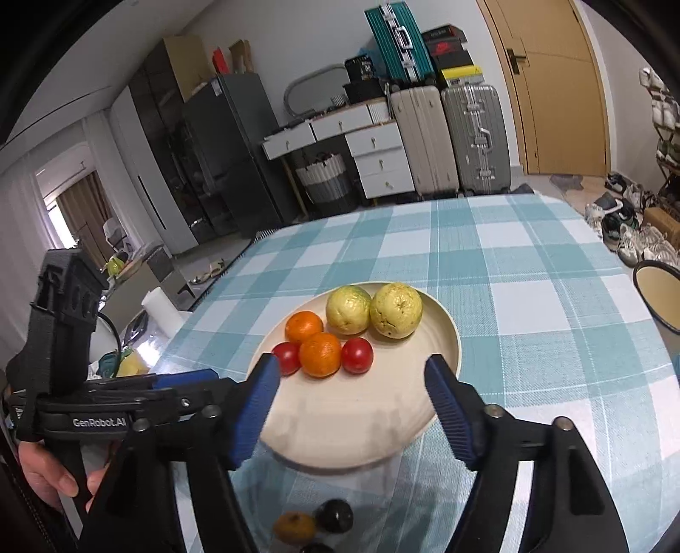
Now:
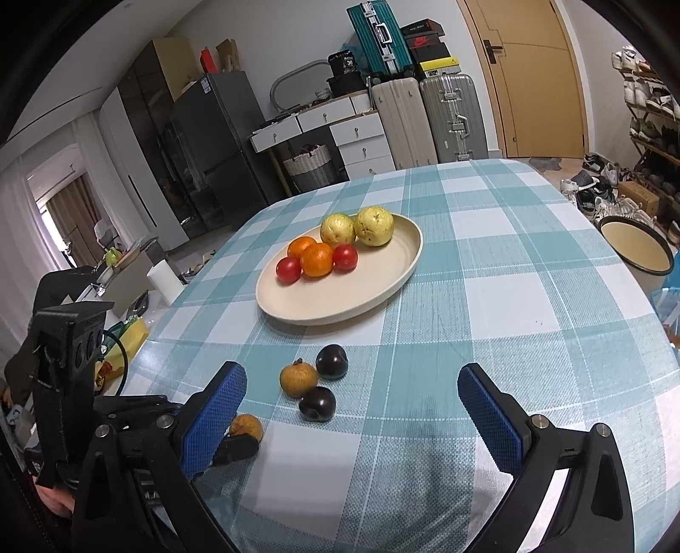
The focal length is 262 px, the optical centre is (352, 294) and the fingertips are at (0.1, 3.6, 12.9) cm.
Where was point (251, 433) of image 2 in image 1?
out of view
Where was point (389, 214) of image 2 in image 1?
[417, 297]
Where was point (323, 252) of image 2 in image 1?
[328, 350]
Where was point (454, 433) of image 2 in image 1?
out of view
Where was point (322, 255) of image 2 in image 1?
[326, 353]
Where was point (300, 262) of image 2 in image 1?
[299, 352]
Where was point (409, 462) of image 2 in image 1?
out of view
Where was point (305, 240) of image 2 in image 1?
[307, 318]
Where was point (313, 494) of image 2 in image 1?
out of view
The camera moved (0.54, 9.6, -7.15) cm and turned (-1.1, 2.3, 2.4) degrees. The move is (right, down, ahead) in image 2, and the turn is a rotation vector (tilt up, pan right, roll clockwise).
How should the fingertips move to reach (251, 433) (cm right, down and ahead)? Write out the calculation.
In image 1: out of view, so can't triangulate
Depth ≈ 16.6 cm
Right of the camera ≈ -7.6 cm
Down from the camera ≈ 10.5 cm
From the fingertips = (right, down, depth) - fingertips = (-7.6, 10.5, 16.6) - (0.1, 3.6, 12.9) = (-7.7, 6.9, 3.7) cm
Between the fingers? no
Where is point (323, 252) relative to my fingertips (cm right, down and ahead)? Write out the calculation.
In image 1: (328, 350)
Lens distortion: small
Corrected for the turn = (328, 350) rotated by (1.1, -2.3, -2.4) degrees = (320, 346)
Shift in y = 346 - 252 = 94 px
Pixels from centre = 346 - 294 = 52 px
Depth = (focal length · move down - pixels from centre · move ahead) / shift = (262 · 9.6 - 52 · (-7.15)) / 94 = (2515.2 - (-371.8)) / 94 = 2887 / 94 = 30.7 cm
Right of the camera = (x - centre x) · depth / focal length = (323 - 352) · 30.7 / 262 = -3.4 cm
Down from the camera = (y - centre y) · depth / focal length = (252 - 294) · 30.7 / 262 = -4.9 cm
From the fingertips = (right, down, depth) - fingertips = (-3.4, -4.9, 30.7) - (0.1, 3.6, 12.9) = (-3.5, -8.5, 17.8) cm
Between the fingers? no
